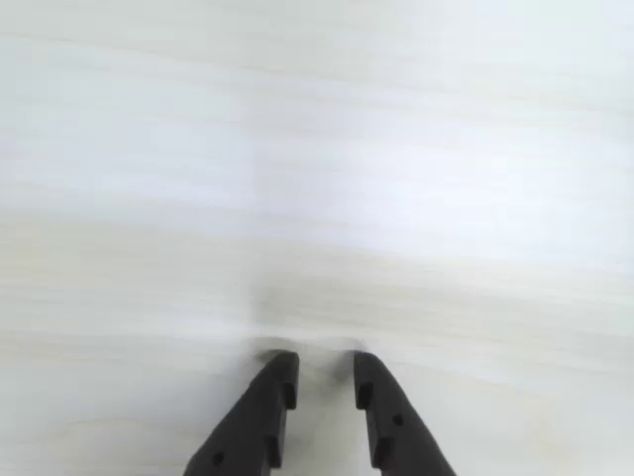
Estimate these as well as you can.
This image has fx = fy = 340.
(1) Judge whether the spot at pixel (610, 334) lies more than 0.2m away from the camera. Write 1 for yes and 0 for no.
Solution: 0
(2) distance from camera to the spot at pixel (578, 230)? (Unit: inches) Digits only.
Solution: 4.7
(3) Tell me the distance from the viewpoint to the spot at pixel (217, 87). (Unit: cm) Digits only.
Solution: 11.8
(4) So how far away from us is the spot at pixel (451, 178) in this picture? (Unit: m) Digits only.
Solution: 0.120
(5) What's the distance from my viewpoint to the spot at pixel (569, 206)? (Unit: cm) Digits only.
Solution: 12.0
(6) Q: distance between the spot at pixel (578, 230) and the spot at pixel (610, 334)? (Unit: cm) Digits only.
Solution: 4.0
